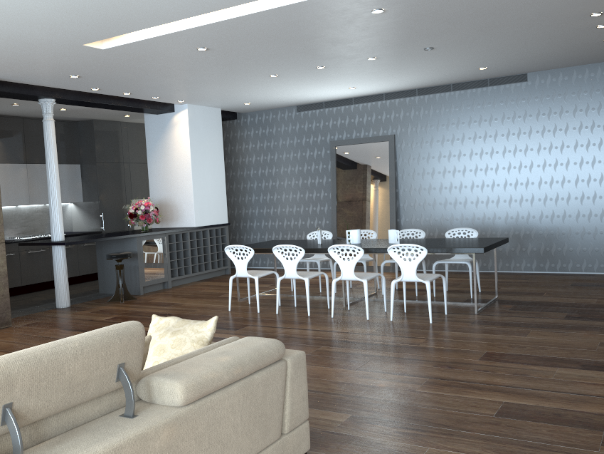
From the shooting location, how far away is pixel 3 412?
6.56ft

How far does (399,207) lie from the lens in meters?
10.7

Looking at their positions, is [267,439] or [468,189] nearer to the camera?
[267,439]

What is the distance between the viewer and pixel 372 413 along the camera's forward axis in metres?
4.03

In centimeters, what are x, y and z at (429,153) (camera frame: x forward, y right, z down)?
(1039, 207, -119)

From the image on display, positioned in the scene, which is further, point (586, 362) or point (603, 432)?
point (586, 362)

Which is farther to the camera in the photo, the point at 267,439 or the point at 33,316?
the point at 33,316

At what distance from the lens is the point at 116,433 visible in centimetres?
226

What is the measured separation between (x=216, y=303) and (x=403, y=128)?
4.45 m

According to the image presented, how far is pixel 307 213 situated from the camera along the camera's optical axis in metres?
11.6

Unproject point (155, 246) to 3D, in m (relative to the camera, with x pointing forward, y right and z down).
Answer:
(9.82, -2.30, 0.31)

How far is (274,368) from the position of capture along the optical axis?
308 centimetres

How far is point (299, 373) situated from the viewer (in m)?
3.28

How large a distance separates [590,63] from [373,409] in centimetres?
712

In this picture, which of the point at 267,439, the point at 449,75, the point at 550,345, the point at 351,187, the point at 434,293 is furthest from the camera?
the point at 351,187

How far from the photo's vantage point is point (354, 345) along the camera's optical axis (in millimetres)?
5790

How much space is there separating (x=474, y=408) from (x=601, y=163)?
6371mm

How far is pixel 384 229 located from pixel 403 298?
2753 mm

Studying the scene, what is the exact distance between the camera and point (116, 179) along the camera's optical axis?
1207 centimetres

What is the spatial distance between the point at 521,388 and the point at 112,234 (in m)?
6.87

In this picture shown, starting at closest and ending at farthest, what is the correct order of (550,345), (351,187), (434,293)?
1. (550,345)
2. (434,293)
3. (351,187)

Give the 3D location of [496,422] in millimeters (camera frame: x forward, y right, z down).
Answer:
(3778, 1155, 1157)

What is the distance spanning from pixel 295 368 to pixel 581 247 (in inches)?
291
